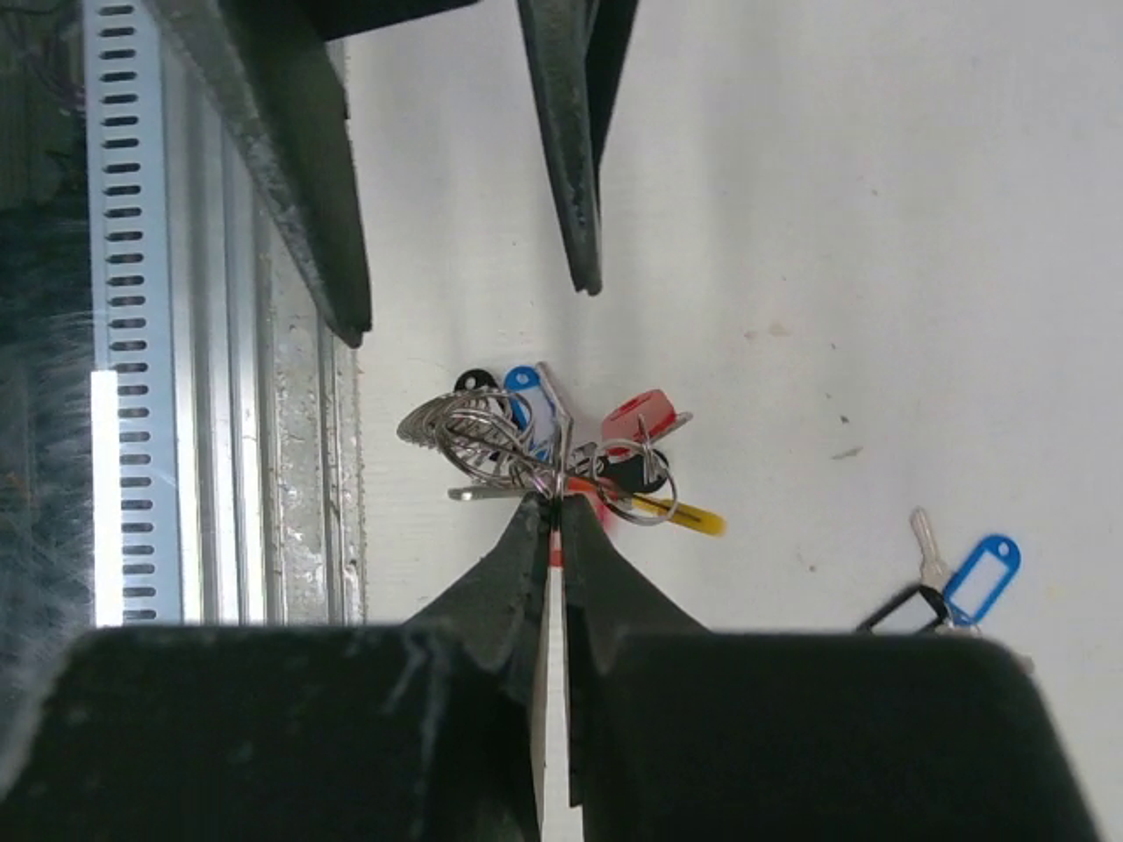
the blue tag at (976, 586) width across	2.2 cm
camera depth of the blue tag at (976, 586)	32.2 cm
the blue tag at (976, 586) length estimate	4.8 cm
